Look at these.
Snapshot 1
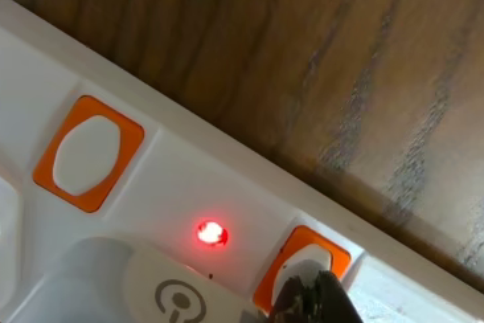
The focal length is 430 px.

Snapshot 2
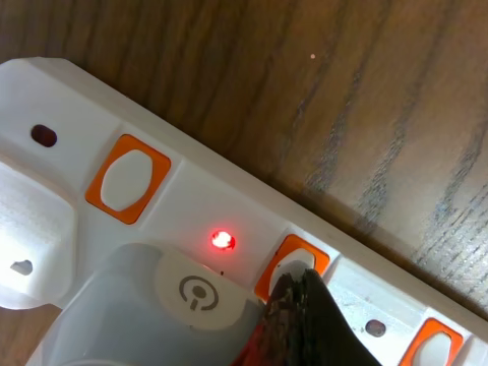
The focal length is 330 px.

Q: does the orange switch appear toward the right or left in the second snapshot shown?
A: Left
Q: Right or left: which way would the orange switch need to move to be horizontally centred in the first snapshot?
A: Right
